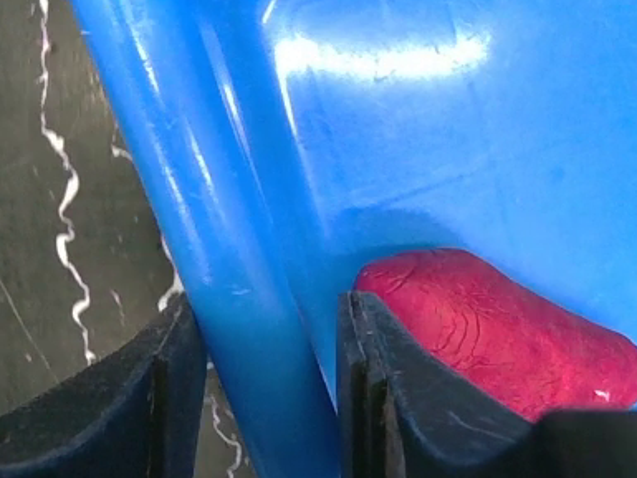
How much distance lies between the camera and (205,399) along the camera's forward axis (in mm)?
256

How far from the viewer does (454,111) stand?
0.814 feet

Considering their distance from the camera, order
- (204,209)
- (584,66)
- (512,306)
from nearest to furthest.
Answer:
1. (204,209)
2. (512,306)
3. (584,66)

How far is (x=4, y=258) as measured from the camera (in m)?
0.24

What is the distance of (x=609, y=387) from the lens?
0.23m

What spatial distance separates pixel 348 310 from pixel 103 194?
138 mm

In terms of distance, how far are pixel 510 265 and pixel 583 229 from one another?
0.097ft

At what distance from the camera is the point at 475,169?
252 millimetres

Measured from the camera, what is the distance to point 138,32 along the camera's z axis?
0.11m

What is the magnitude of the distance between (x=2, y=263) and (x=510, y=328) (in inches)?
6.60

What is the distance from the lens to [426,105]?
24.7 centimetres

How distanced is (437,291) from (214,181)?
11.6 centimetres

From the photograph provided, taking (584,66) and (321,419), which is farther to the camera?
(584,66)

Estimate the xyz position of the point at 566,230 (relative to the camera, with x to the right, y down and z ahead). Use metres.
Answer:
(0.089, -0.003, 0.258)

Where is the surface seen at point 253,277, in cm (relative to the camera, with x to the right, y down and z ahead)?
(-1.1, 0.7, 12.6)

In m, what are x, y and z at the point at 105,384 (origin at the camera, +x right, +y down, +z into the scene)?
(-0.028, 0.019, 0.093)

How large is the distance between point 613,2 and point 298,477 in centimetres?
19.9

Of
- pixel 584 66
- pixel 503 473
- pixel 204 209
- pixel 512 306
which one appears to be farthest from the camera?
pixel 584 66

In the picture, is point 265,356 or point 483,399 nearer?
point 483,399

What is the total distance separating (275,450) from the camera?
132 mm

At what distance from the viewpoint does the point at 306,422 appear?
13.2cm
